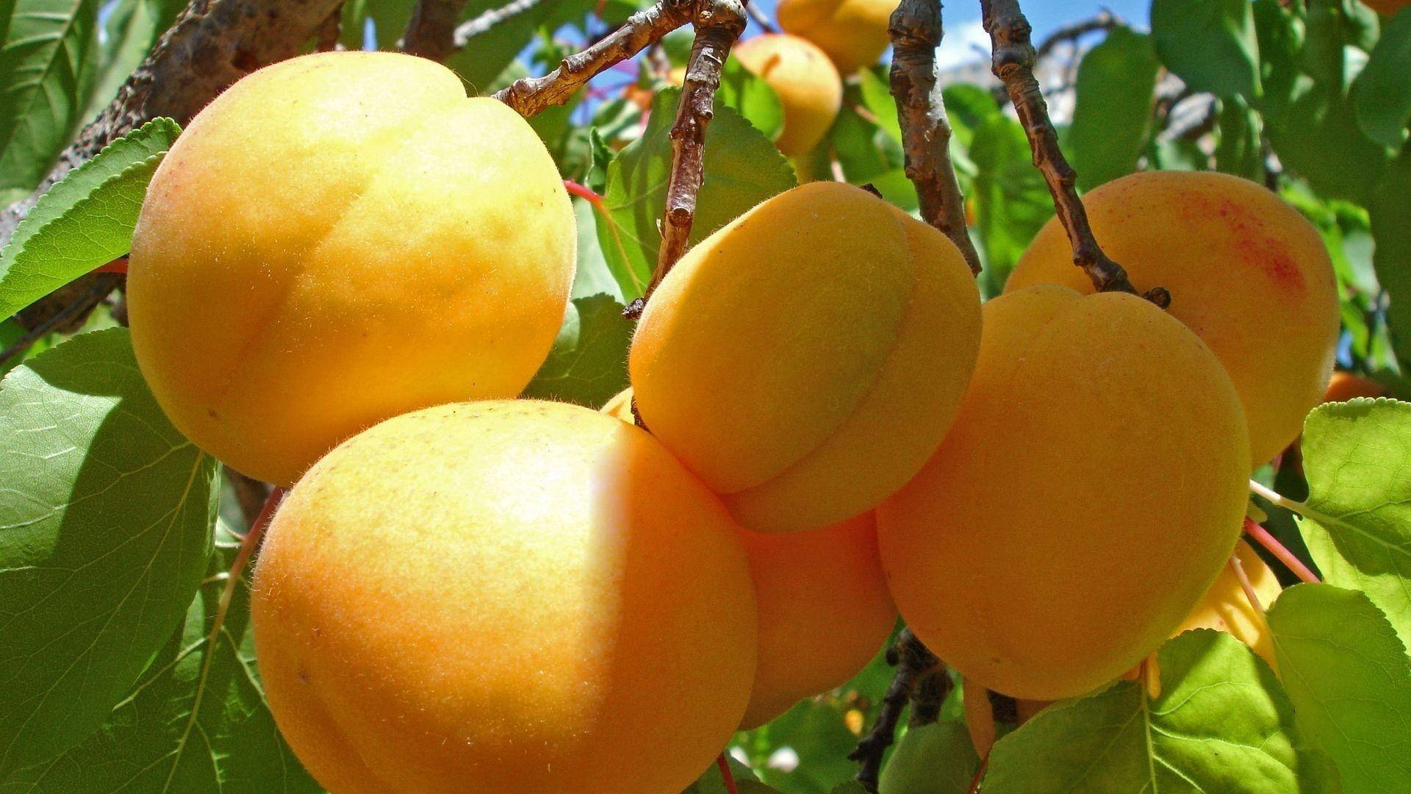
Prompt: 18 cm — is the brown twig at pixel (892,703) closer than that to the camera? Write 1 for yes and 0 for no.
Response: 0

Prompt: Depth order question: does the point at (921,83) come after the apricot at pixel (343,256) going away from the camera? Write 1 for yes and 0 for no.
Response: 1

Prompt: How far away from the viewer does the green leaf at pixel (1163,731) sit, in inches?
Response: 7.1

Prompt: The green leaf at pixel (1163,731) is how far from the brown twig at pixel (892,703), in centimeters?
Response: 6.2

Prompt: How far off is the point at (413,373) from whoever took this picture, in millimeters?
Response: 166

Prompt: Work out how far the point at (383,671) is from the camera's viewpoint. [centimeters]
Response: 14.4

